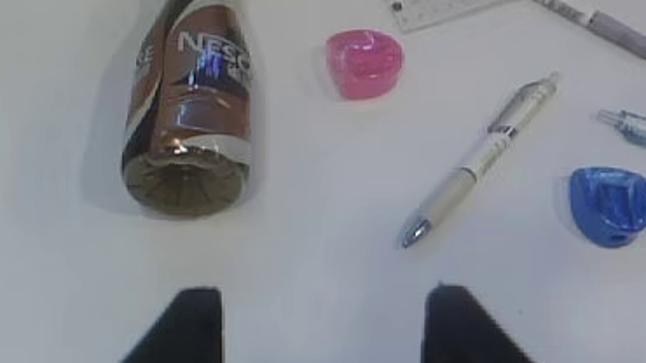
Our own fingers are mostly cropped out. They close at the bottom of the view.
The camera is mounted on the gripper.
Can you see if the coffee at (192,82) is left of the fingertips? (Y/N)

Y

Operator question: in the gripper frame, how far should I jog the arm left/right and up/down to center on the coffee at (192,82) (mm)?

56 mm to the left / 49 mm down

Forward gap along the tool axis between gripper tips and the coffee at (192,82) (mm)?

Approximately 267 mm

